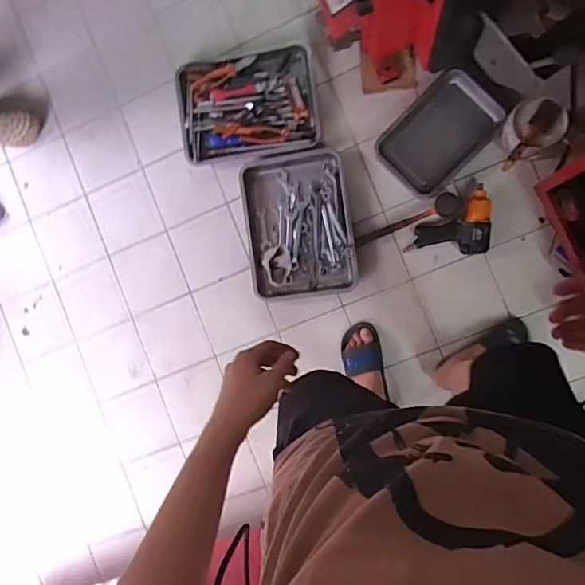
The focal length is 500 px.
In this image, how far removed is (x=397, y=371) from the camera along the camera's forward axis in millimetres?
1401

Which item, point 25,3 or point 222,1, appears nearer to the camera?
point 222,1

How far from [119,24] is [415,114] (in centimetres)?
92.0

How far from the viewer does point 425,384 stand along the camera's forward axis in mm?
1384

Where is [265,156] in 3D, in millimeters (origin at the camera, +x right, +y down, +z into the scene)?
(-76, -385, 1417)

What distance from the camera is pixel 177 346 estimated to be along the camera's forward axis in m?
1.50

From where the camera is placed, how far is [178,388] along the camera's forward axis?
4.880ft

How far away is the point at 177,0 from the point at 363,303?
1.02 m

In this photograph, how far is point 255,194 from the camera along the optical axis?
4.670 feet

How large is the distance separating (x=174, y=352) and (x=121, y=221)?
434 mm

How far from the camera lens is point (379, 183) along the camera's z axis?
1.36 metres

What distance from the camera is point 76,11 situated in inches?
59.77

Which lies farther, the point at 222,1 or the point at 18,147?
the point at 18,147

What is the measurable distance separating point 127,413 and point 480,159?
1.24 meters

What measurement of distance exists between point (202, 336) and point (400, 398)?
0.60m

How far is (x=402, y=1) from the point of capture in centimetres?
121.2

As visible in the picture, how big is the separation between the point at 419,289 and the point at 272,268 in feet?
1.33

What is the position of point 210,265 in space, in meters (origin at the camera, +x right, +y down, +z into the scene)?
(-0.241, -0.081, 1.474)

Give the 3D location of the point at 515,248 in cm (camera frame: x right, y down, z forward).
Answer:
(58.2, -11.6, 130.8)

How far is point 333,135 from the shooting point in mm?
1413
